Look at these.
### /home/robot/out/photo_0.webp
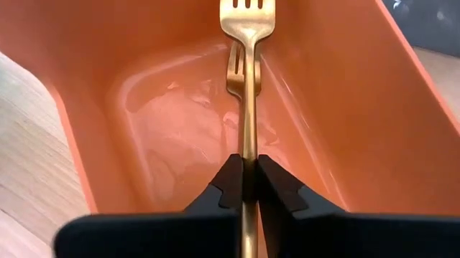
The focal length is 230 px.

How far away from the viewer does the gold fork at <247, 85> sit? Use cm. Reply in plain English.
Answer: Depth: 10.7 cm.
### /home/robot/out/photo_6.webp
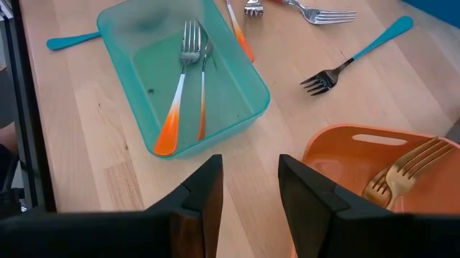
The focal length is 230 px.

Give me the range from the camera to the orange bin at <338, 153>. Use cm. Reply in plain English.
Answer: Estimated at 26.2 cm.
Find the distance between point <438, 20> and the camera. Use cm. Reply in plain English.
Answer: It's 32.3 cm away.
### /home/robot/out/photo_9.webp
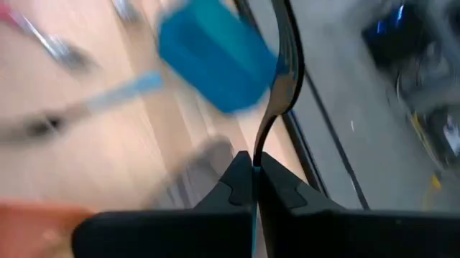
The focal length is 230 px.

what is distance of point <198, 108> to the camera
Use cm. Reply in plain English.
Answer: Roughly 37.6 cm.
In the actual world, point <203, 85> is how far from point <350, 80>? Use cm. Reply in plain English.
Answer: Around 214.4 cm, point to point.
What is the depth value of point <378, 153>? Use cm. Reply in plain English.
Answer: 204.3 cm, roughly.
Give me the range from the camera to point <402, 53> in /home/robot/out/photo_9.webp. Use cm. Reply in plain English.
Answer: I'd estimate 216.5 cm.
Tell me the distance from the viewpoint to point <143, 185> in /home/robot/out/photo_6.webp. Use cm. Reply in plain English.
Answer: That's 26.7 cm.
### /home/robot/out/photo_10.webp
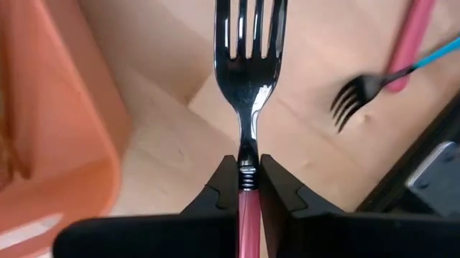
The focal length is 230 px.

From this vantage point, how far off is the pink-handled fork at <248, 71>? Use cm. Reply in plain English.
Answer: Somewhere near 9.4 cm.
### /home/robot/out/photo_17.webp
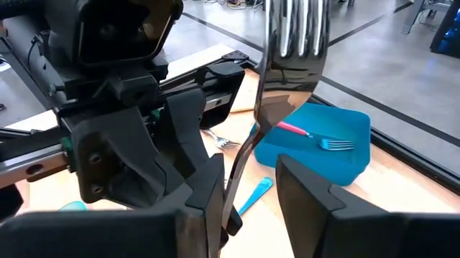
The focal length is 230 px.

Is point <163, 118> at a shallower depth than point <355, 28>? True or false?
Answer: true
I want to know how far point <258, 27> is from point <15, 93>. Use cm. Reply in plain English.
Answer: approx 270.9 cm
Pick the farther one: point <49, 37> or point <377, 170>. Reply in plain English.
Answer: Point <377, 170> sits farther back.
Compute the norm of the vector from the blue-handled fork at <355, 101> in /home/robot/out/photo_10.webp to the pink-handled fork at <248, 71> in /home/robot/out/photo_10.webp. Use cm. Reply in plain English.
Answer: My estimate is 13.8 cm.
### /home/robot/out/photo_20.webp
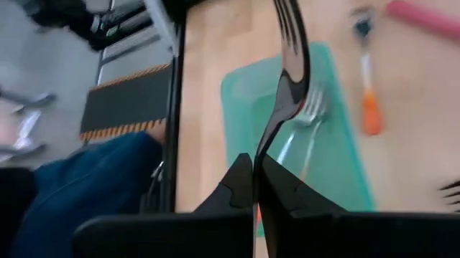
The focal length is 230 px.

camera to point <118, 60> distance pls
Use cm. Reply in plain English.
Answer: It's roughly 193.2 cm from the lens.
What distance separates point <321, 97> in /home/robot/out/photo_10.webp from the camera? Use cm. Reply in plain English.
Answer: 19.1 cm, roughly.
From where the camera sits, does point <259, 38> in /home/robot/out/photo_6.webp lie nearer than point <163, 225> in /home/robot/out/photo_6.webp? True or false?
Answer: false
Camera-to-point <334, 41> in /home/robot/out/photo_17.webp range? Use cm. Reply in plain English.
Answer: It's 254.5 cm away.
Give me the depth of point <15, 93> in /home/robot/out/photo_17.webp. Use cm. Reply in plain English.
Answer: It's 221.4 cm away.
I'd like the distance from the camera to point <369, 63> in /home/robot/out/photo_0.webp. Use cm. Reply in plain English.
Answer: I'd say 10.9 cm.
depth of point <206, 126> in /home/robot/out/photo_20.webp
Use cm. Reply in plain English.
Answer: 36.8 cm or so.
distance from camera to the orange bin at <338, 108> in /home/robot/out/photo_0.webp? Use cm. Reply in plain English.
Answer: 13.7 cm or so.
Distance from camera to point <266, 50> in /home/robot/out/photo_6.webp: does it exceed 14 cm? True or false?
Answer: true
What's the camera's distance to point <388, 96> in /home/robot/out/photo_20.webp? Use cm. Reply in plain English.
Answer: It's roughly 25.6 cm from the lens.
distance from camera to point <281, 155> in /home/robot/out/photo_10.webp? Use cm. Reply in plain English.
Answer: Point <281, 155> in /home/robot/out/photo_10.webp sits about 19.9 cm away.
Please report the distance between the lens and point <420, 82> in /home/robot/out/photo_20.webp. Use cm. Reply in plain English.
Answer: Around 24.5 cm.
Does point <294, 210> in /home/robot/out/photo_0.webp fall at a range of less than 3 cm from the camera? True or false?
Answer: false
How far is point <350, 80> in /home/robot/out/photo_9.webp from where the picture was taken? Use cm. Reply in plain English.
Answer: Approximately 212.2 cm.
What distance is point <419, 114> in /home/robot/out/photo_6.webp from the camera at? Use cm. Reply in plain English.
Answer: Roughly 28.6 cm.
